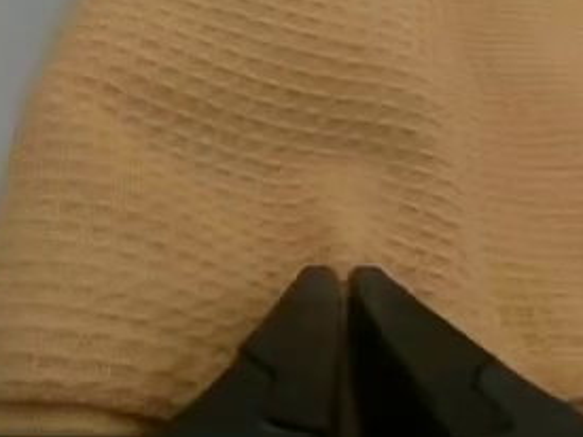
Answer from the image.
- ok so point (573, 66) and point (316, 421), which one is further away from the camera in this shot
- point (573, 66)
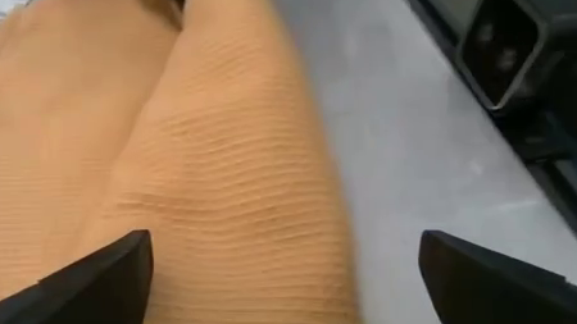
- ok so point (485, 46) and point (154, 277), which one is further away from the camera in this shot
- point (485, 46)
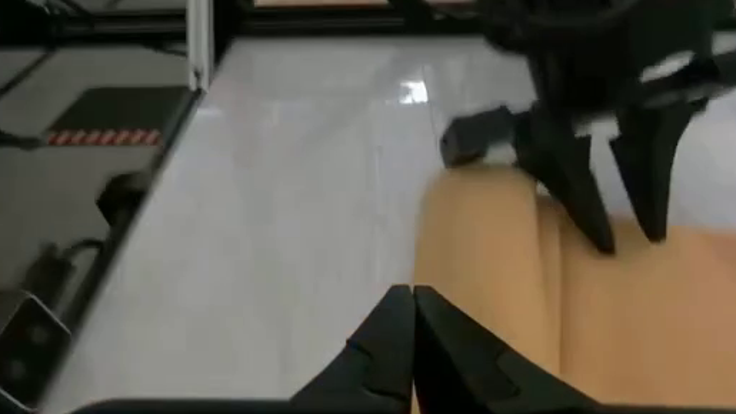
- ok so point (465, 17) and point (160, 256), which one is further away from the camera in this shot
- point (465, 17)
